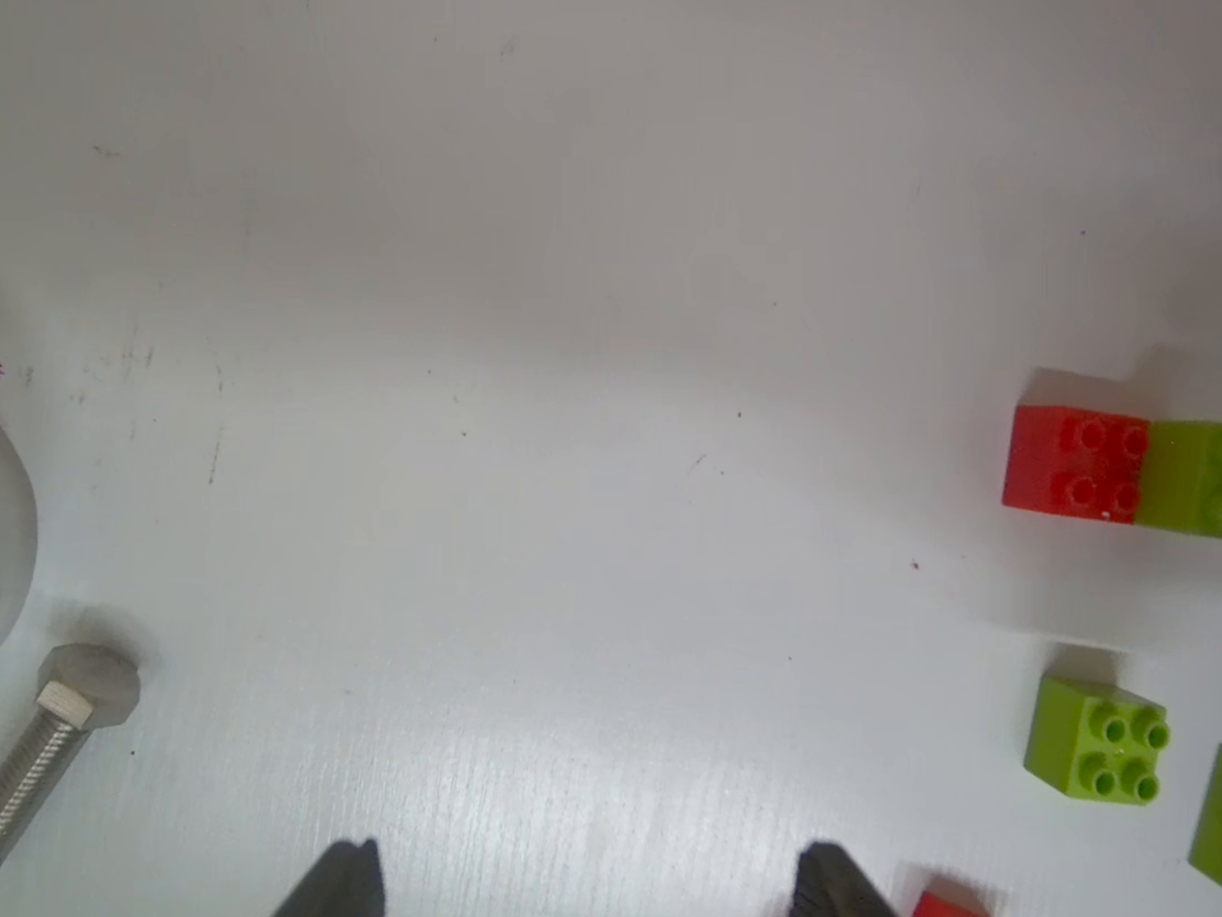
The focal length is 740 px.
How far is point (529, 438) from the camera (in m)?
0.219
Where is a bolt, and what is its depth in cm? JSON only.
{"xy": [89, 678], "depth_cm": 18.9}
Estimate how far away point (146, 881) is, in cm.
21.0
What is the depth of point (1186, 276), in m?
0.253
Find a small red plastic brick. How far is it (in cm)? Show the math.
Pixel: (1078, 454)
Opposite edges: (1068, 515), (1084, 410)
Span in pixels = √((1084 - 1068)² + (515 - 410)²) = 106 px
Real span ≈ 3.1 cm
Depth = focal length · real span / span in pixels = 740 · 3.1 / 106 = 21.6 cm
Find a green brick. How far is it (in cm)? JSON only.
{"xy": [1100, 733], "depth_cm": 23.6}
